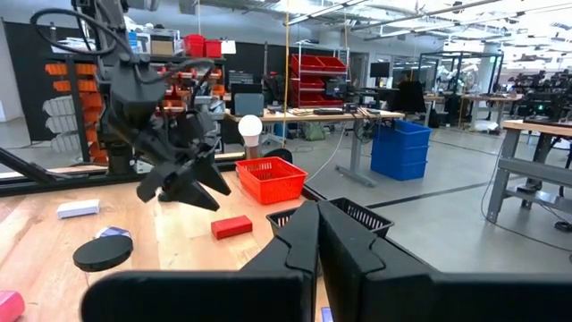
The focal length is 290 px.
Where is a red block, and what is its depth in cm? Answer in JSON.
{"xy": [229, 227], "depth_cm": 46.8}
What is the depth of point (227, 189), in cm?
49.2
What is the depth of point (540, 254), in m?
1.870
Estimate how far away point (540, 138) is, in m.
2.400
